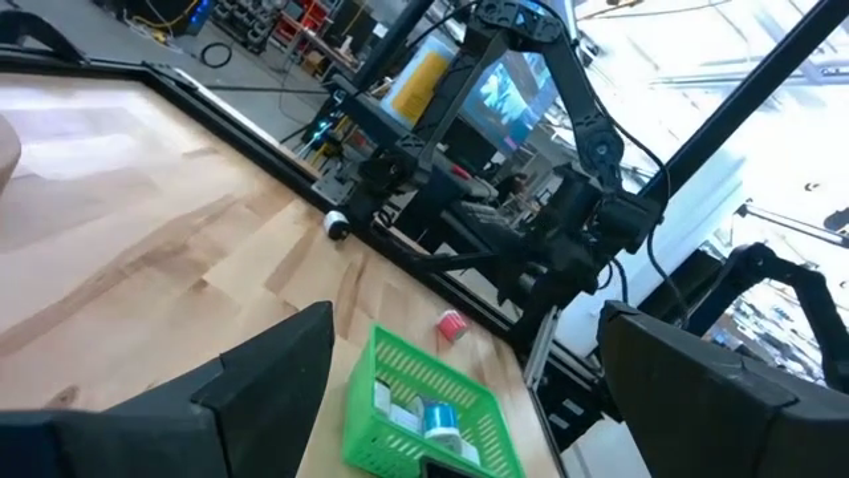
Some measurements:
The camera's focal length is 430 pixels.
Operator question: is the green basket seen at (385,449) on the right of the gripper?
nope

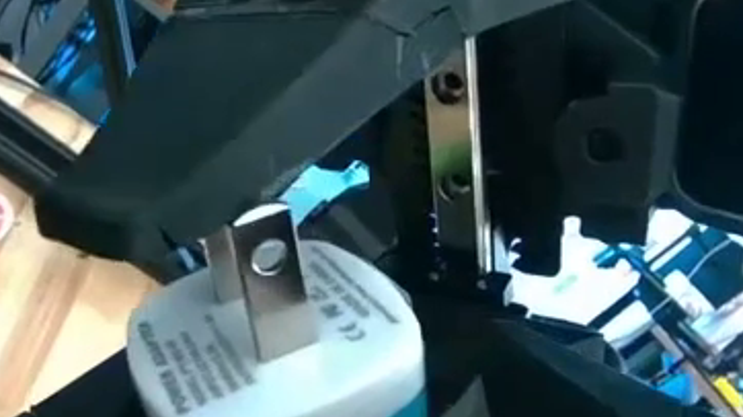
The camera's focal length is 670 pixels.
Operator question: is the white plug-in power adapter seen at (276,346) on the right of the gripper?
nope

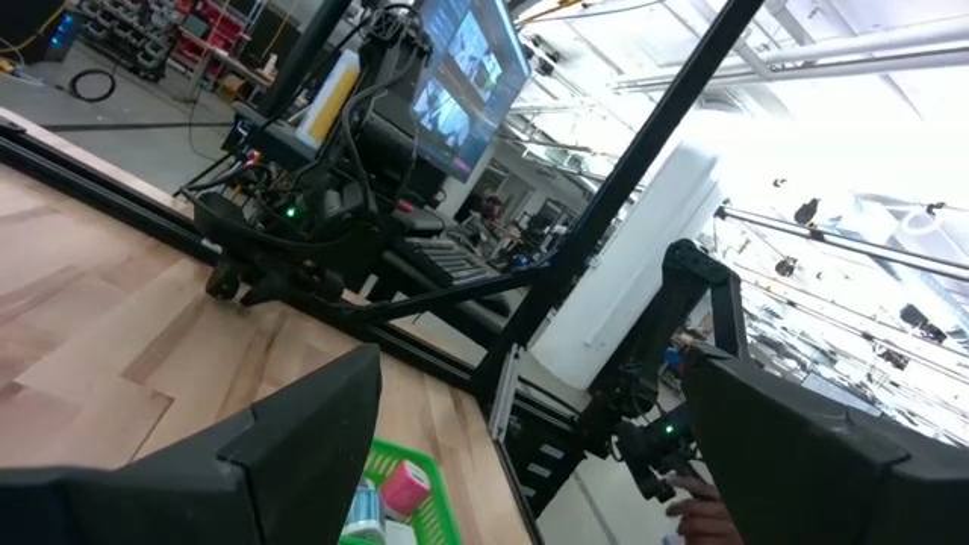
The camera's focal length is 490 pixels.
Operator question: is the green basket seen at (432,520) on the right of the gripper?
nope

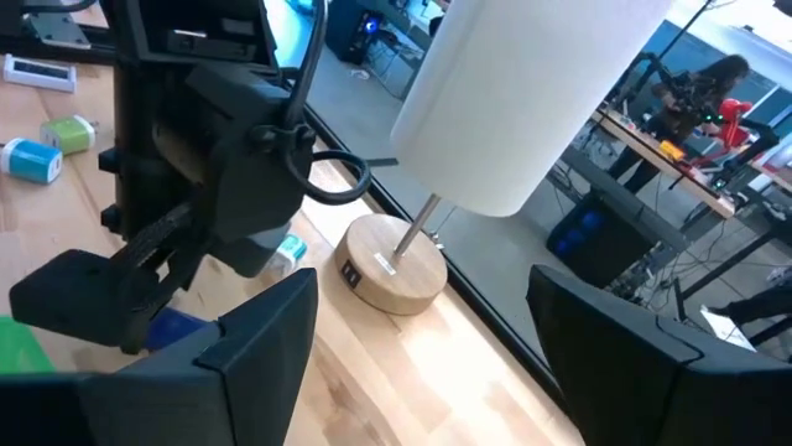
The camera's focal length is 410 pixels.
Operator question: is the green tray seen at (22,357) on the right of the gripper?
nope

